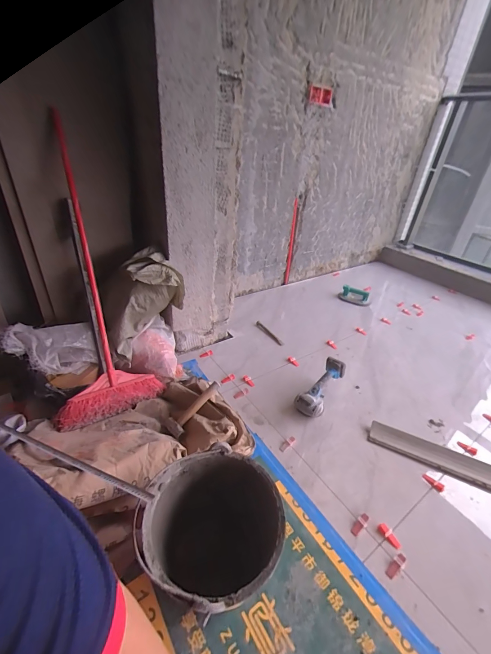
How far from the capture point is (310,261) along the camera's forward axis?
7.712 ft

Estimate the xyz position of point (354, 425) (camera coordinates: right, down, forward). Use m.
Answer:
(0.443, 0.397, 1.203)

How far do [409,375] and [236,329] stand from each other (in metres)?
0.940

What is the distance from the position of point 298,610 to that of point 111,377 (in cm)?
88.9

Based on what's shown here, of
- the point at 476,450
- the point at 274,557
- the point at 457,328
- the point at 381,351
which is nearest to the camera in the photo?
the point at 274,557

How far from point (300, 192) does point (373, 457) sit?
163.5 cm

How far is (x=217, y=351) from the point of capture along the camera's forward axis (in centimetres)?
153.8

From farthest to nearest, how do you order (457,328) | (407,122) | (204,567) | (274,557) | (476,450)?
(407,122), (457,328), (476,450), (204,567), (274,557)

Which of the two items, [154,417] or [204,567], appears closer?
[204,567]

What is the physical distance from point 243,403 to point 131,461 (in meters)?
0.559

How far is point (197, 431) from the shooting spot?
1.040 meters

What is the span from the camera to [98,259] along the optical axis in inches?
57.66

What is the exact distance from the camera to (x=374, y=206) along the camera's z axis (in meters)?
2.454

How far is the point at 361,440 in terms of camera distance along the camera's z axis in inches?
45.16

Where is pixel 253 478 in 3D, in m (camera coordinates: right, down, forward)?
(0.021, 0.381, 0.750)

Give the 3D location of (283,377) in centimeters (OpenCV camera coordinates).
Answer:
(18.4, 24.5, 144.4)

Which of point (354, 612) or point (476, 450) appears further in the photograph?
point (476, 450)

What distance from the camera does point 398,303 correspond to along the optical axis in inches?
85.82

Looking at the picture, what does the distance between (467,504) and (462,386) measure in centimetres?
67.7

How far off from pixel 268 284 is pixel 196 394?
1.223m

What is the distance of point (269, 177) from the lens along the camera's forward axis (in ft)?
5.882

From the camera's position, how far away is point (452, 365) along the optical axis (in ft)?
5.273

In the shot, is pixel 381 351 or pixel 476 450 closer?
pixel 476 450
